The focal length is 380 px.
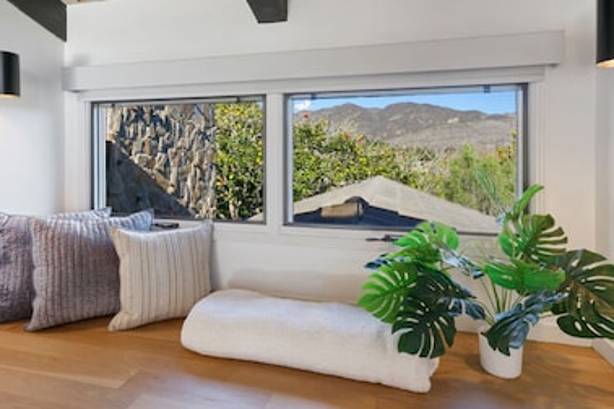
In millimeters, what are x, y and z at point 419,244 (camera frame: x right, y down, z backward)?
(362, 119, -1285)

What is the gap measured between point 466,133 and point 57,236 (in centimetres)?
177

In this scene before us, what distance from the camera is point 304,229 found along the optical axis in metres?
1.78

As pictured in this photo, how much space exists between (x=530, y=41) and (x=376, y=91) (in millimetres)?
596

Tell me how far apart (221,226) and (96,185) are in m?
0.79

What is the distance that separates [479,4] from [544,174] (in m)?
0.72

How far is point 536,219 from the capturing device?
4.05 feet

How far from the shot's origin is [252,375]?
1328 millimetres

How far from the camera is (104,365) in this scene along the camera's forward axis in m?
1.34

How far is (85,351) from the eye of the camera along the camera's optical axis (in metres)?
1.43

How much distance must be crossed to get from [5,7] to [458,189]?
219 centimetres

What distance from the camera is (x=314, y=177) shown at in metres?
1.82

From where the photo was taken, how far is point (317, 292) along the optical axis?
1767 millimetres

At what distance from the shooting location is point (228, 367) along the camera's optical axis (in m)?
1.37

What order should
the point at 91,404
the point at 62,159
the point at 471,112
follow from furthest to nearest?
1. the point at 62,159
2. the point at 471,112
3. the point at 91,404

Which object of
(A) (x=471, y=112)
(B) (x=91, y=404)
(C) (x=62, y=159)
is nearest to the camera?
(B) (x=91, y=404)

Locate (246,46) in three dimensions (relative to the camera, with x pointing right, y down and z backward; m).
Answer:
(-0.28, -0.74, -1.68)

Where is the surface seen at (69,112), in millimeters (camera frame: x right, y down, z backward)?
(-1277, -498, -1936)

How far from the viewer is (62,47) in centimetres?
187

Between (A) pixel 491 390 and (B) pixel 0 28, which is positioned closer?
(A) pixel 491 390

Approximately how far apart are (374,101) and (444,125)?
0.32 metres

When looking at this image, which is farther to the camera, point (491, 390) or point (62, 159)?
point (62, 159)

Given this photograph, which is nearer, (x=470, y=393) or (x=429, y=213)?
(x=470, y=393)
